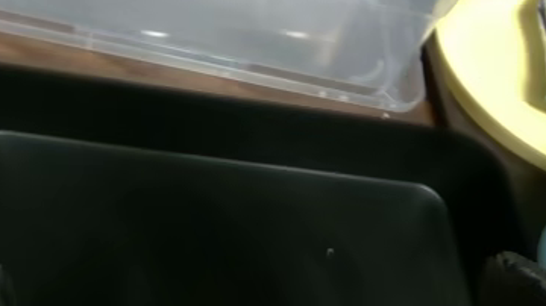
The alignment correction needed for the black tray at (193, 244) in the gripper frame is 2.2 centimetres to the left and 8.4 centimetres down.
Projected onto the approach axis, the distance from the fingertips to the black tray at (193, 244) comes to 10.5 centimetres.
